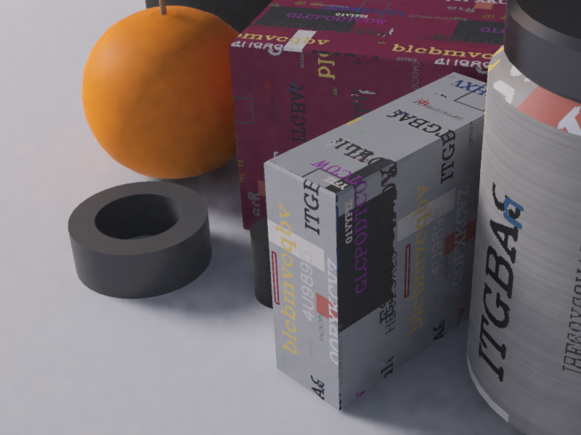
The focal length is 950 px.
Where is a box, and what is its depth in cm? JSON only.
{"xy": [375, 238], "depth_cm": 26.5}
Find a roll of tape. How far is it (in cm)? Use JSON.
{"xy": [142, 257], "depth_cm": 33.0}
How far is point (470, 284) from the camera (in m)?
0.313
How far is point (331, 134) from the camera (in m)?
0.275
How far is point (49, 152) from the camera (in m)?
0.438
